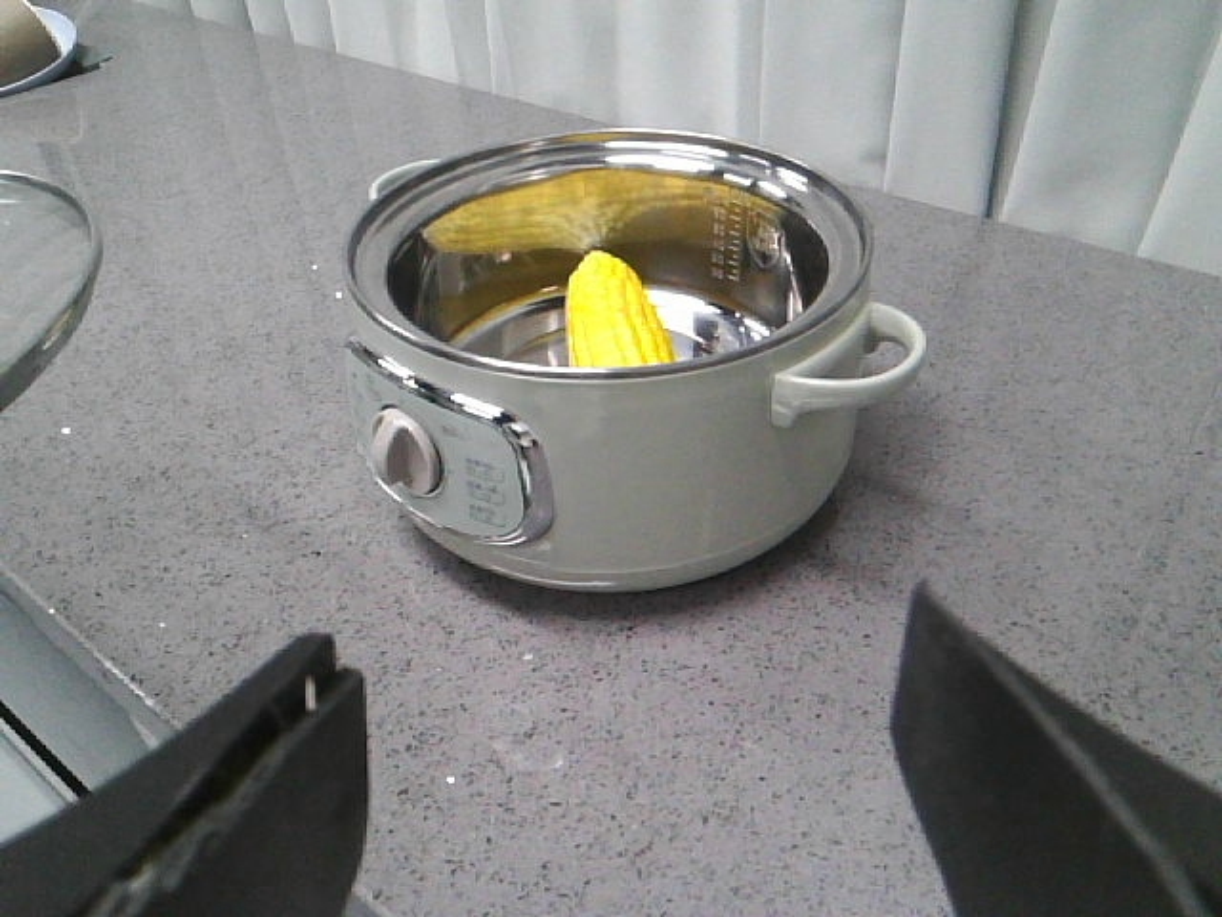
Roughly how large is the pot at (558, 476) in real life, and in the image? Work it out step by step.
True size ≈ 23.6 cm
Edge pixels: (346, 360), (921, 360)
Apparent size = 921 - 346 = 575 px
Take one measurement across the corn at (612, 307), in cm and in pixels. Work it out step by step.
True size ≈ 4.3 cm
Edge pixels: (568, 310), (653, 306)
Apparent size = sqrt((653 - 568)^2 + (310 - 306)^2) = 85 px
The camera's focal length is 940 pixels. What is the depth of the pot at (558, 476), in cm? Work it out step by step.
Distance = focal length * true size / apparent size = 940 * 23.6 / 575 = 38.6 cm
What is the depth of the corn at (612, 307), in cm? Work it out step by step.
Distance = focal length * true size / apparent size = 940 * 4.3 / 85 = 47.6 cm
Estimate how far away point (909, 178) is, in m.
0.742
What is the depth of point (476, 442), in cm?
36.4
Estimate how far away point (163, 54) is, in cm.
112.6
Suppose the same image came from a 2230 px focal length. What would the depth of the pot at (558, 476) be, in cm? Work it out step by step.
Distance = focal length * true size / apparent size = 2230 * 23.6 / 575 = 91.5 cm
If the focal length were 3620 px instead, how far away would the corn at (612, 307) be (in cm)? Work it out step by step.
Distance = focal length * true size / apparent size = 3620 * 4.3 / 85 = 183.1 cm
